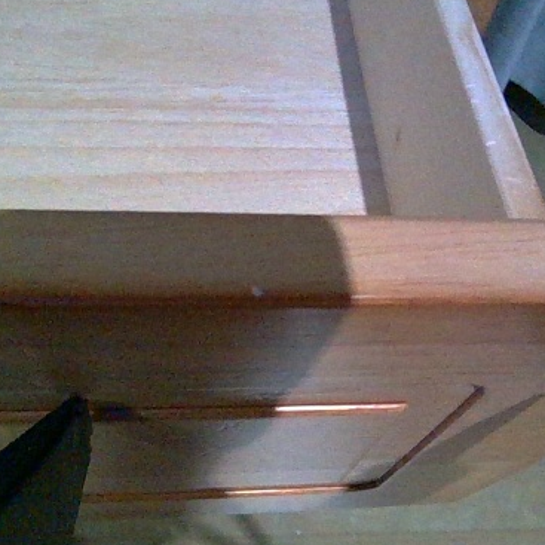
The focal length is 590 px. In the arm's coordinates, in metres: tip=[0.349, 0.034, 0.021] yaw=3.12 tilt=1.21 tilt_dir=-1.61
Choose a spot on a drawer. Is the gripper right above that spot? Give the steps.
Drawer: at (250, 355)
Going straight down, the gripper lands at: (324, 420)
Offset right in the picture ≈ -0.013 m
Offset up in the picture ≈ 0.002 m
Picture right, in the arm's axes = (cos(yaw), sin(yaw)) = (cos(3.12), sin(3.12)) = (-1.000, 0.022)
Picture up, in the arm's axes = (-sin(yaw), cos(yaw)) = (-0.022, -1.000)
Move = offset right · picture right + offset up · picture up = -0.013 · (-1.000, 0.022) + 0.002 · (-0.022, -1.000) = (0.013, -0.002) m
Goal = tip + move = (0.349, 0.034) + (0.013, -0.002) = (0.362, 0.032) m
Distance to move = √(0.013² + (-0.002)²) = 0.013 m
Lined up (within 0.02 m)? 0.013 < 0.02, so yes
